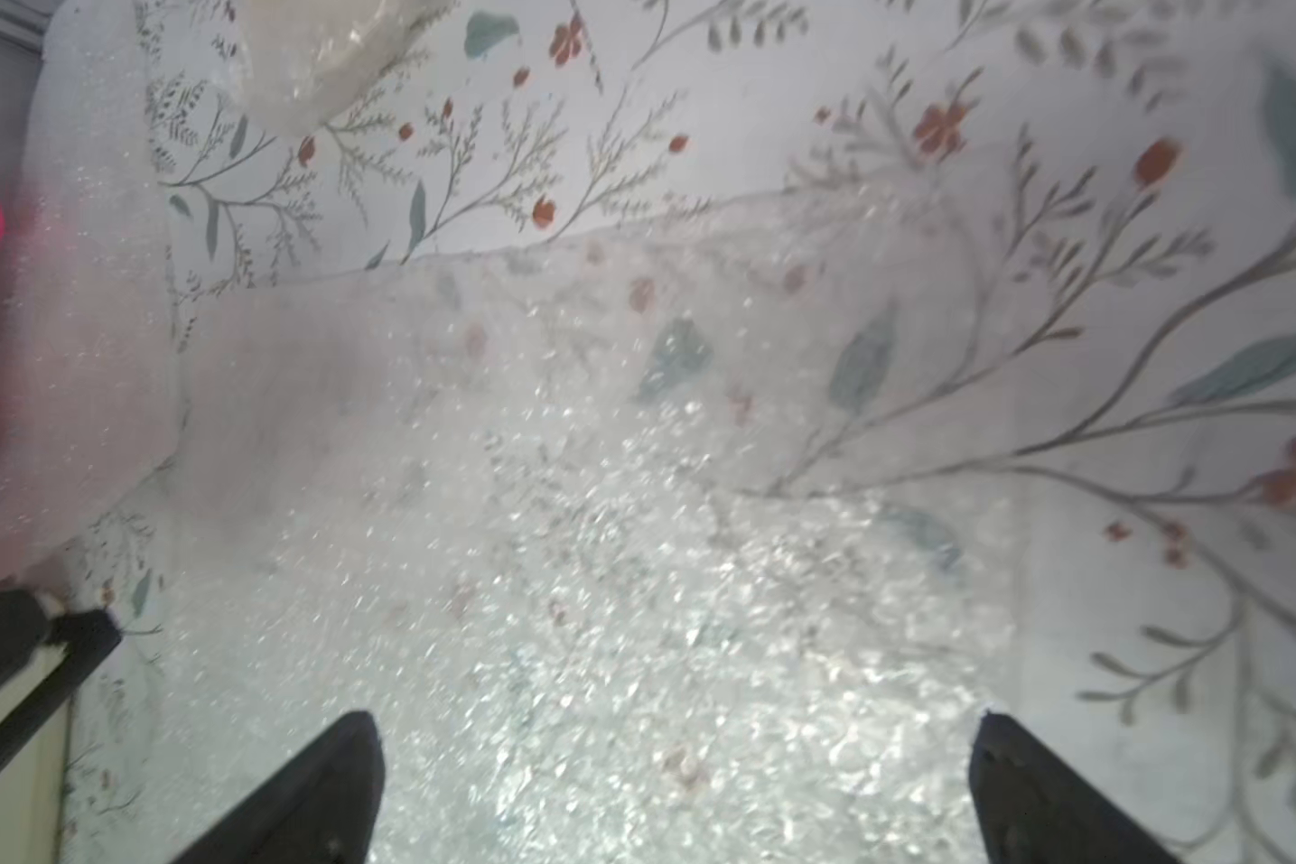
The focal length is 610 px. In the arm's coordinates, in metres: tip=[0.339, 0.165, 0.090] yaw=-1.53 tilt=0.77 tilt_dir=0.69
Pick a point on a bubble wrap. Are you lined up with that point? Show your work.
Bubble wrap: pixel (675, 672)
Where the gripper would land if lowered vertically: (832, 644)
Offset right in the image: about -0.050 m
Offset up in the image: about -0.014 m
Image right, in the arm's axes = (cos(yaw), sin(yaw)) = (cos(-1.53), sin(-1.53)) = (0.041, -0.999)
Image up, in the arm's axes = (-sin(yaw), cos(yaw)) = (0.999, 0.041)
Move = offset right * image right + offset up * image up = -0.050 * (0.041, -0.999) + (-0.014) * (0.999, 0.041) = (-0.016, 0.049) m
Target = tip + move = (0.339, 0.165) + (-0.016, 0.049) = (0.323, 0.214) m
Distance to move = sqrt((-0.016)^2 + 0.049^2) = 0.052 m
Lined up (within 0.02 m)? 0.052 >= 0.02, so no
